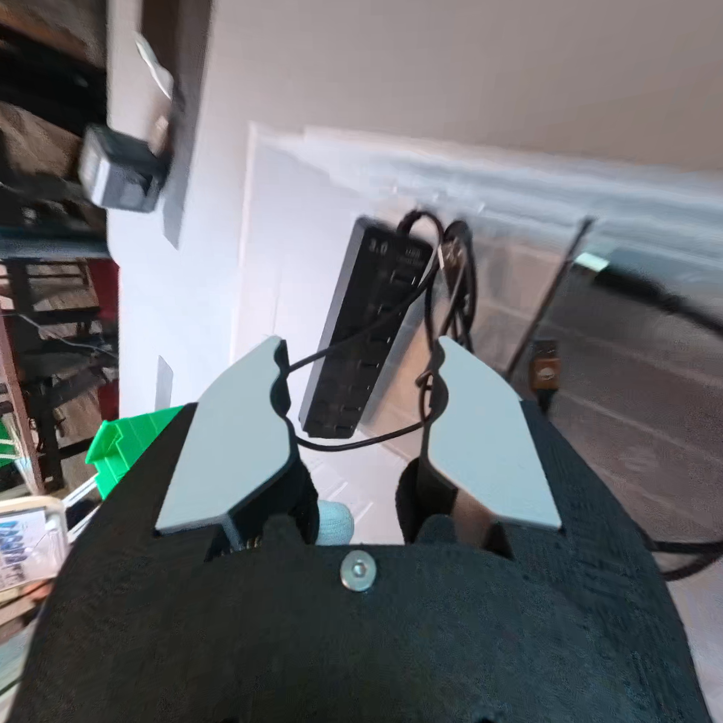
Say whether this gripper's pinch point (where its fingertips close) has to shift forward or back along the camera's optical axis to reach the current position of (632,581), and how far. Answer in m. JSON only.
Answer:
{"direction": "back", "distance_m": 0.092}

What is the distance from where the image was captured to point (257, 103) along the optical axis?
0.855 feet

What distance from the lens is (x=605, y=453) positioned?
0.575ft

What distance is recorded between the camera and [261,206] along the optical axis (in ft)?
0.936

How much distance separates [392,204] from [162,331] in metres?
0.415

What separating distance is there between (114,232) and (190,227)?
21.3 centimetres

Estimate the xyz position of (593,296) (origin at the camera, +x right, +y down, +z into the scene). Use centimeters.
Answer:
(12.5, -3.5, 16.3)

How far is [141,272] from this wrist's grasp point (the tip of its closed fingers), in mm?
462

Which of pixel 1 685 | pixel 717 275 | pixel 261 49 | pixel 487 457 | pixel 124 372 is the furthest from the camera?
pixel 1 685

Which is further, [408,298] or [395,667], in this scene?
[408,298]

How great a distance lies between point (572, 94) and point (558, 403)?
0.533ft

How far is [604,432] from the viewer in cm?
17.3

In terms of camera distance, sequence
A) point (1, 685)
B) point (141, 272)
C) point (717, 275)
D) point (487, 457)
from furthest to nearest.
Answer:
point (1, 685)
point (141, 272)
point (717, 275)
point (487, 457)

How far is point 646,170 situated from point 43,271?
367.2 cm

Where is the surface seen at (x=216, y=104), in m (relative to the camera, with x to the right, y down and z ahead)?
(-0.137, -0.243, 0.287)

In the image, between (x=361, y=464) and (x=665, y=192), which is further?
(x=361, y=464)

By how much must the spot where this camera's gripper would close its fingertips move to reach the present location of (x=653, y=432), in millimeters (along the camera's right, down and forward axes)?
(156, 48, 17)

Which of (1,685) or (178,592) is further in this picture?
(1,685)

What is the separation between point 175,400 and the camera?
505 millimetres

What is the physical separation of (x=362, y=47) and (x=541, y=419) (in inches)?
10.21

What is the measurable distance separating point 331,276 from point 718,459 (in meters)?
0.259

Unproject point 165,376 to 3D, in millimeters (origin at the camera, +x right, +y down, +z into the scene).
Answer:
(-322, 25, 499)

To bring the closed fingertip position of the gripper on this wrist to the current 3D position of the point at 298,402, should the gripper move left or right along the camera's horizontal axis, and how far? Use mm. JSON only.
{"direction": "left", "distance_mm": 65}

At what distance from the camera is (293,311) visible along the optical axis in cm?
29.4

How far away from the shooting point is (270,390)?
3.69 inches

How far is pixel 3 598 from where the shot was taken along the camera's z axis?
6.806 ft

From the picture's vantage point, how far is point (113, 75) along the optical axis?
37.1 centimetres
